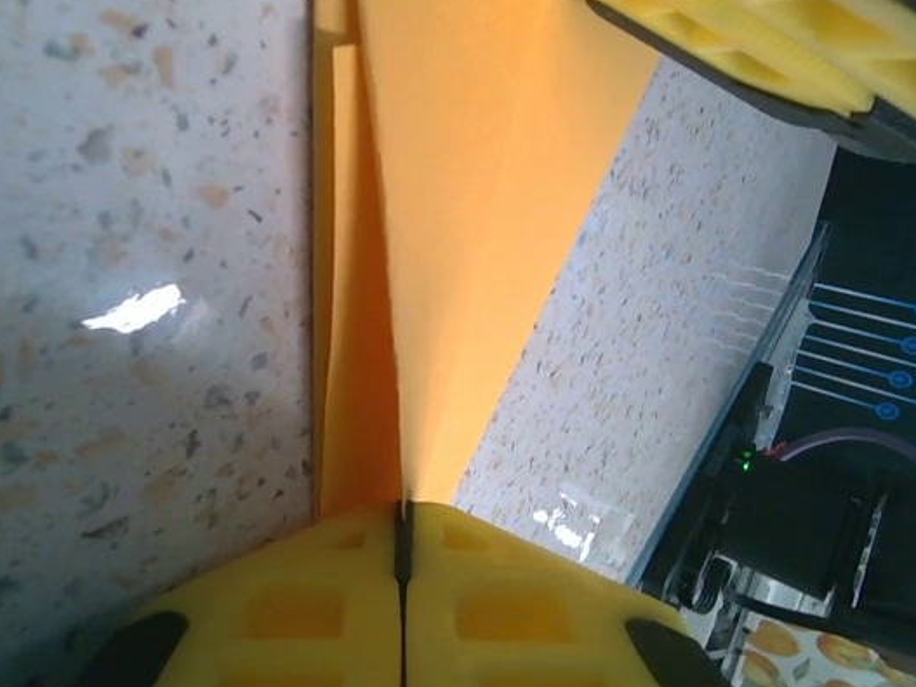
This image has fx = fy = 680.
How long is a straight line from the fingertips to the paper plane at (430,190), in mm? Digits only.
Answer:
48
